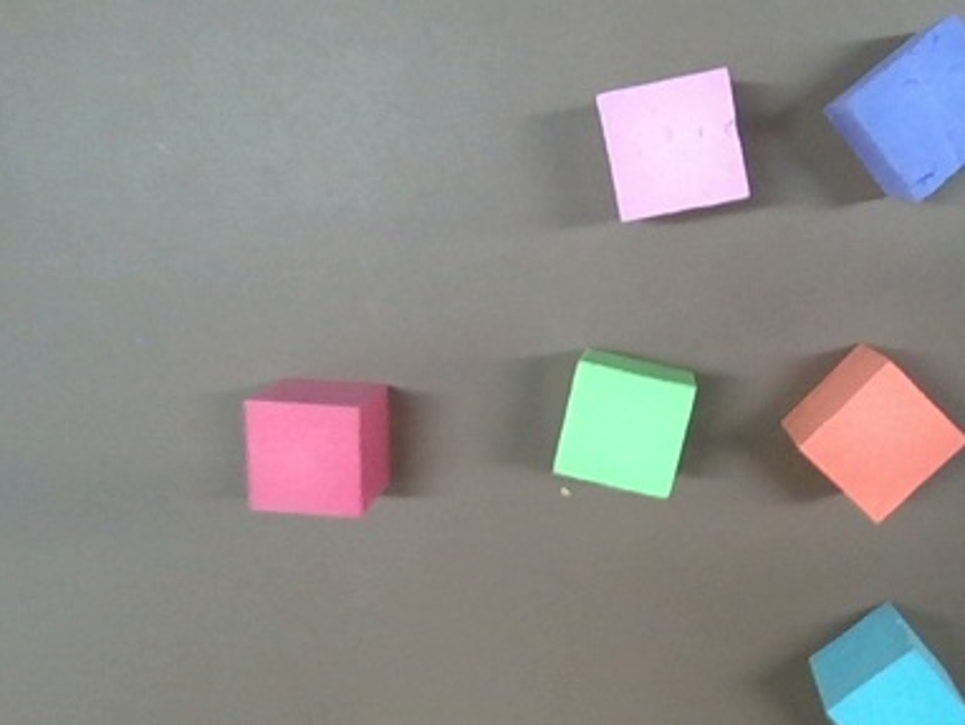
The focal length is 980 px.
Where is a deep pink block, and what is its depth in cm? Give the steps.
Location: (317, 433)
Edge pixels: (318, 382), (318, 514)
Apparent size = 514 - 382 = 132 px
Actual size: about 7.0 cm
Distance = focal length * actual size / apparent size = 980 * 7.0 / 132 = 52.0 cm
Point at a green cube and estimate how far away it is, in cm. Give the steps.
Location: (627, 420)
Edge pixels: (566, 409), (684, 437)
Apparent size = sqrt((684 - 566)^2 + (437 - 409)^2) = 121 px
Actual size: about 6.0 cm
Distance = focal length * actual size / apparent size = 980 * 6.0 / 121 = 48.6 cm
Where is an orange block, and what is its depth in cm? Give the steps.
Location: (880, 438)
Edge pixels: (823, 382), (921, 480)
Apparent size = sqrt((921 - 823)^2 + (480 - 382)^2) = 139 px
Actual size: about 7.2 cm
Distance = focal length * actual size / apparent size = 980 * 7.2 / 139 = 50.8 cm
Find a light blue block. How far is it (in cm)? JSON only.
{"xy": [935, 104], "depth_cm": 45.1}
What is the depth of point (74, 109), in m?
0.518
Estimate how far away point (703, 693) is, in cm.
59.1
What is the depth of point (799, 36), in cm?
50.1
